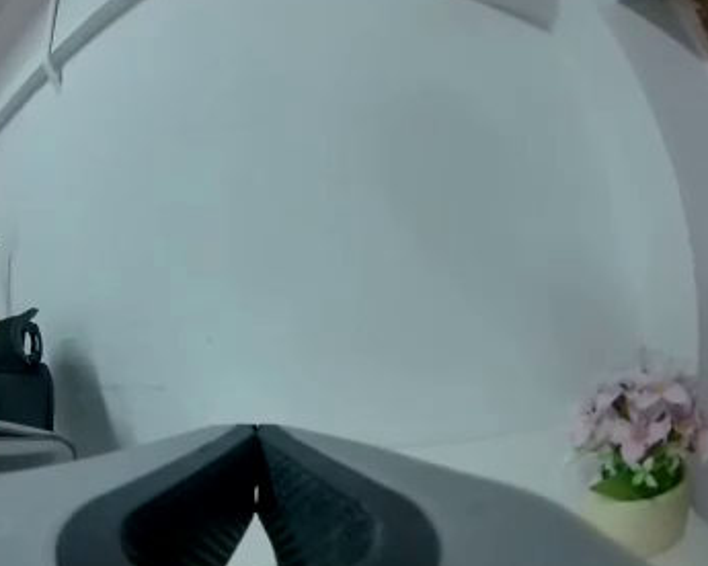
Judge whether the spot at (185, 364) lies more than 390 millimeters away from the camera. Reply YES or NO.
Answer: YES
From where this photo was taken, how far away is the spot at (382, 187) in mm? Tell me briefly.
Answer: Around 590 millimeters.
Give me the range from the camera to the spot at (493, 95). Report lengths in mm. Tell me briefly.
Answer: The camera is 556 millimeters from the spot at (493, 95).
